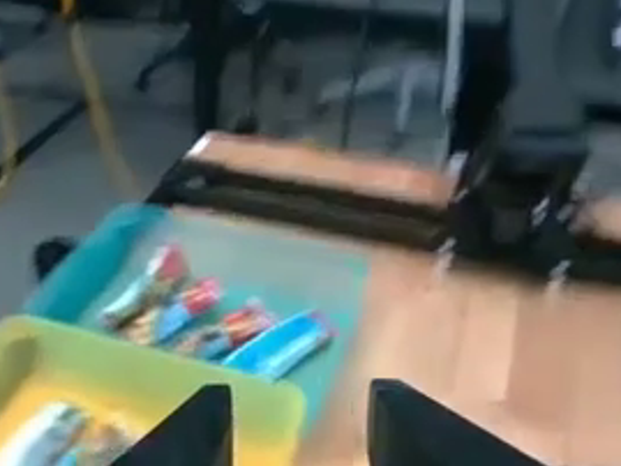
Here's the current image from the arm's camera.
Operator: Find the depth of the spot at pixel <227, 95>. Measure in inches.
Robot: I'd say 110.9in.
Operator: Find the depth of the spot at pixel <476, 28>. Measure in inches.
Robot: I'd say 39.1in.
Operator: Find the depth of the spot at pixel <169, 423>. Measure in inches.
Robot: I'd say 3.3in.
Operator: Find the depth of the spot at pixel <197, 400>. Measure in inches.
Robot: I'd say 3.7in.
